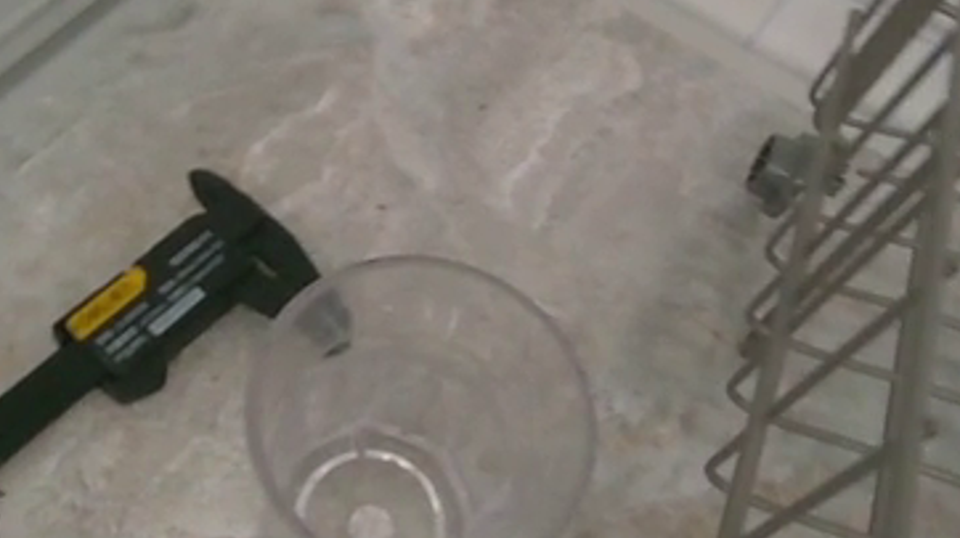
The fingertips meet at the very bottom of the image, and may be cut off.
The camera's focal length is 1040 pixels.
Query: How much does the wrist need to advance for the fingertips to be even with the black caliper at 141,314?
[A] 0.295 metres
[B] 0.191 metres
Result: B
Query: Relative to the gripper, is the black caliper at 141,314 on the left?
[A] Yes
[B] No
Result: A
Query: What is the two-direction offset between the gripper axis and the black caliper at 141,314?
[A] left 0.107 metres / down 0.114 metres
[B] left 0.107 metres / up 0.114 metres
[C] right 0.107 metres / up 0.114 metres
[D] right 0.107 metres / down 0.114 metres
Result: A
